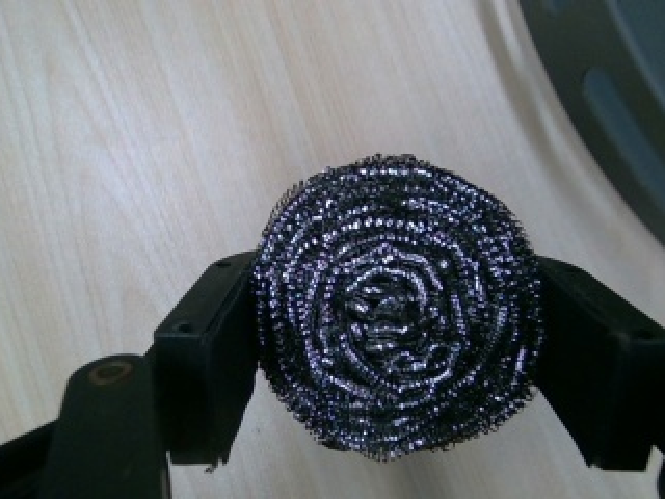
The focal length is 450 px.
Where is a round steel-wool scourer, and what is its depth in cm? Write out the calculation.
Position in the image: (397, 281)
Edge pixels: (386, 157), (410, 452)
Apparent span = √((410 − 386)² + (452 − 157)²) = 296 px
Real span ≈ 5.5 cm
Distance from the camera = focal length × real span ÷ apparent span = 450 × 5.5 ÷ 296 = 8.4 cm
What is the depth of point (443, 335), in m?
0.081
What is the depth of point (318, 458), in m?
0.155
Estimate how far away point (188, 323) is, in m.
0.070
